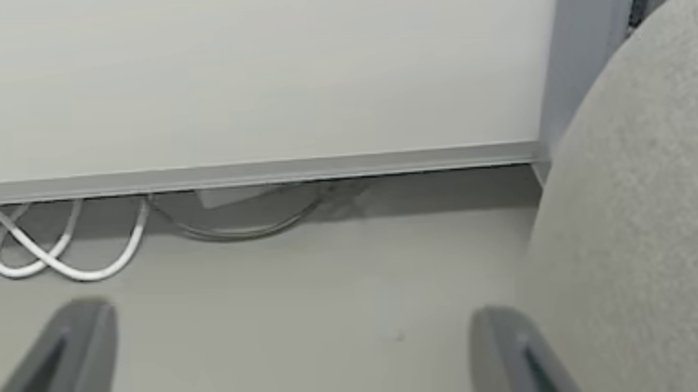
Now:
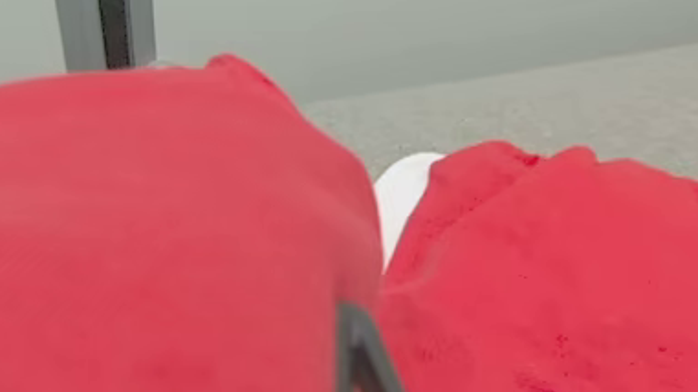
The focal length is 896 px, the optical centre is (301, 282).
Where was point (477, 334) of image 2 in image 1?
out of view
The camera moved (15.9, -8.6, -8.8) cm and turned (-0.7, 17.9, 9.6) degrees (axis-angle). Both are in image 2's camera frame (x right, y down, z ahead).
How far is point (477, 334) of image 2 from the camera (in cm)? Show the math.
Same point in image 1: out of view, so can't triangulate
Estimated depth ≈ 24.8 cm
